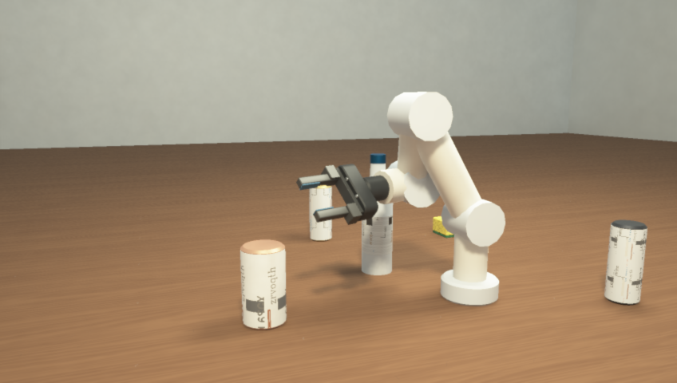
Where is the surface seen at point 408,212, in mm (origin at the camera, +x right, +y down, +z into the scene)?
(209, 63, 1571)

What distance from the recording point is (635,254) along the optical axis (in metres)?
0.847

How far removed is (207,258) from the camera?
1120mm

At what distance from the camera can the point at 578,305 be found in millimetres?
868

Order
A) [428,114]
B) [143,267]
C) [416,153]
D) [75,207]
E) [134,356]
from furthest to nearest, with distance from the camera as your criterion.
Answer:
[75,207], [143,267], [416,153], [428,114], [134,356]

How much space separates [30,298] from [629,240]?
39.41 inches

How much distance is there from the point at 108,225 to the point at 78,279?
1.476 feet

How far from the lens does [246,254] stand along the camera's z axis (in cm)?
75.7

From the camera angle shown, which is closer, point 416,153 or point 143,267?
point 416,153

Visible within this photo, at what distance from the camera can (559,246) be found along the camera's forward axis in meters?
1.208

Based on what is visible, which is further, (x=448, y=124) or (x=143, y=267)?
(x=143, y=267)

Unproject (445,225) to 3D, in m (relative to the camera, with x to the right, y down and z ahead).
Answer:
(0.183, 0.058, 0.904)

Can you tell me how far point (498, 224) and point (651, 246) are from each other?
58.2 centimetres

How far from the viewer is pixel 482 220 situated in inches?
33.18

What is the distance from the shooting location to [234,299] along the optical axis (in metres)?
0.893

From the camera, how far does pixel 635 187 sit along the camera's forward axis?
2001 mm

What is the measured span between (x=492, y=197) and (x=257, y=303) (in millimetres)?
1240
